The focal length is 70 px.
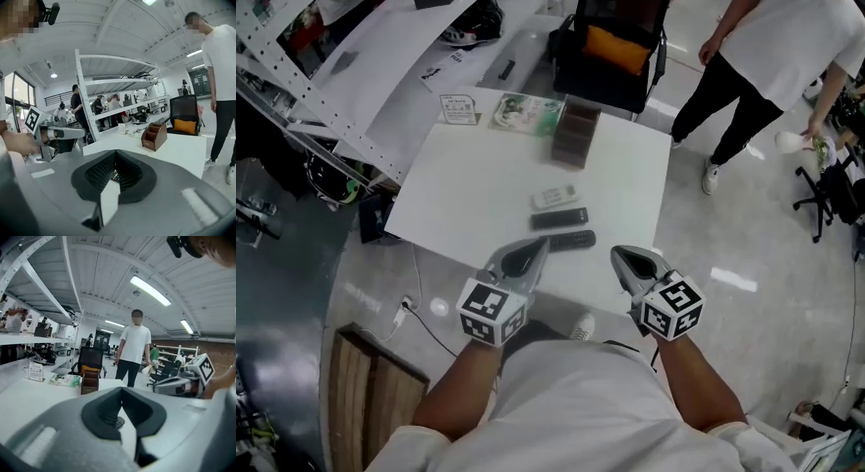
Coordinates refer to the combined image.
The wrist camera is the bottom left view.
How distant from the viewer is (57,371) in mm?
1466

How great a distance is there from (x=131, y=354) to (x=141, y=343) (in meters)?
0.26

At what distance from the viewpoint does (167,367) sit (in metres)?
2.00

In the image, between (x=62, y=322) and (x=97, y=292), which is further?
(x=97, y=292)

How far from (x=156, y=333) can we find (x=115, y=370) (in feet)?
12.94

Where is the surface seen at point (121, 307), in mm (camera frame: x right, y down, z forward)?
(137, -1925, 2526)

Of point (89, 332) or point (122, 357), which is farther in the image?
point (89, 332)

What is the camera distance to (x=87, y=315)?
3.98m

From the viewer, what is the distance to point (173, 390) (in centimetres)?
13.9

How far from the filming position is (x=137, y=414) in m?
0.07

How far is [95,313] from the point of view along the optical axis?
3.87 m

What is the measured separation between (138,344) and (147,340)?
194mm

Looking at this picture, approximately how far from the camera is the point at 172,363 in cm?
191.4

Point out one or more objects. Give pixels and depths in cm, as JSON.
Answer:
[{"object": "brown wooden holder", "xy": [89, 382], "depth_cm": 41.2}]

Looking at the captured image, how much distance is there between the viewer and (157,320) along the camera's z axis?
301.3 centimetres

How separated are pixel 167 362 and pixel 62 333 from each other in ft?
11.53

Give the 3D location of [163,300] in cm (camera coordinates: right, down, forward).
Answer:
(116.1, -136.3, 131.3)

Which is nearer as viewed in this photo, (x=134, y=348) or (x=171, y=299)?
(x=134, y=348)
